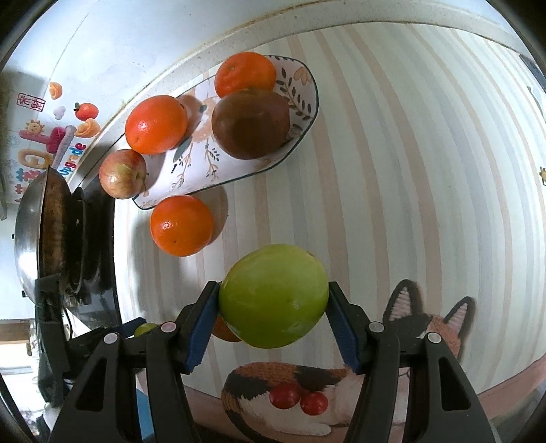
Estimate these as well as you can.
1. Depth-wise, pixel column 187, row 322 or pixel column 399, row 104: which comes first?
pixel column 187, row 322
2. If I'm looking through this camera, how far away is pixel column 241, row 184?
204 mm
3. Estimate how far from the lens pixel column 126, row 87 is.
234 mm
